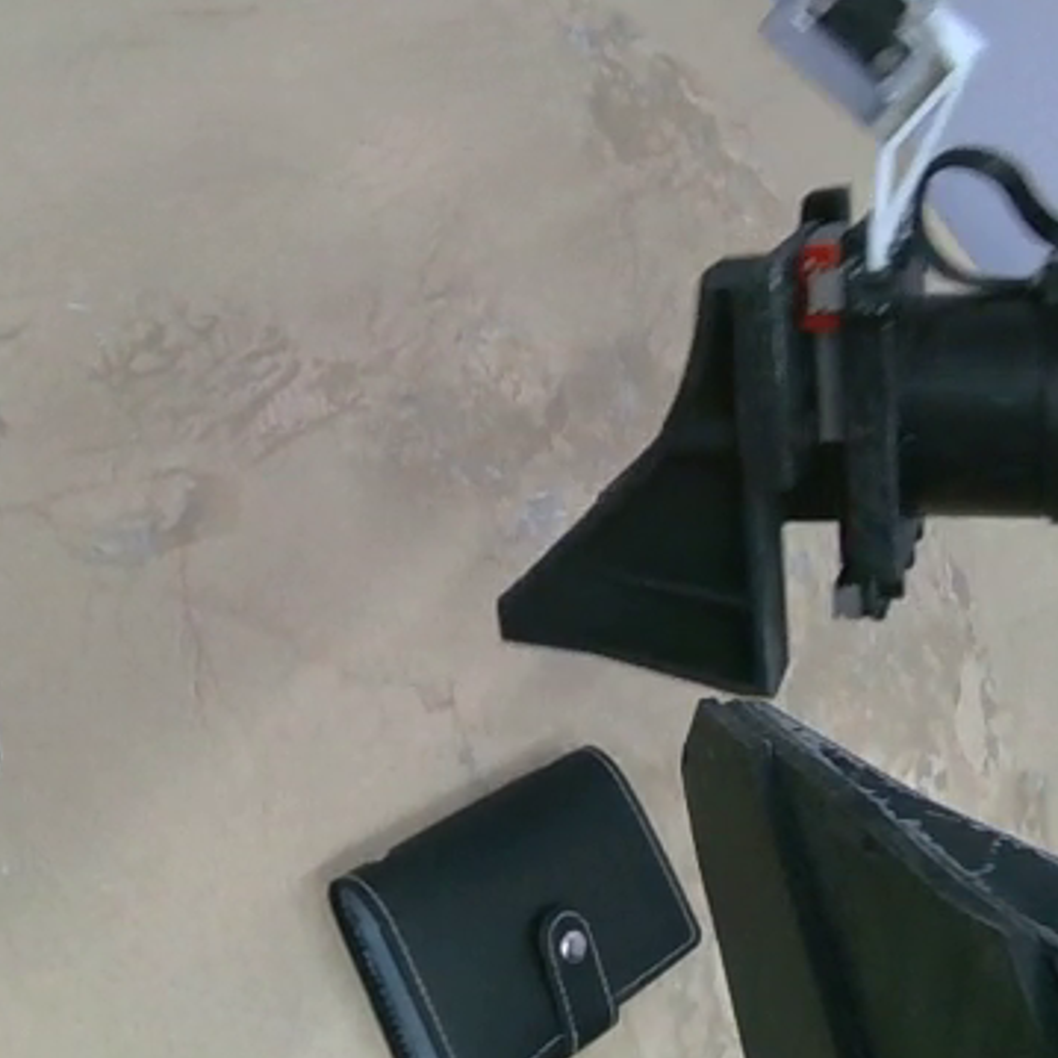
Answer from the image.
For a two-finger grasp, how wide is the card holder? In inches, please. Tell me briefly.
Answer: Roughly 3.1 inches.
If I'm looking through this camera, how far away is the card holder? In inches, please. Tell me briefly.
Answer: That's 15.0 inches.
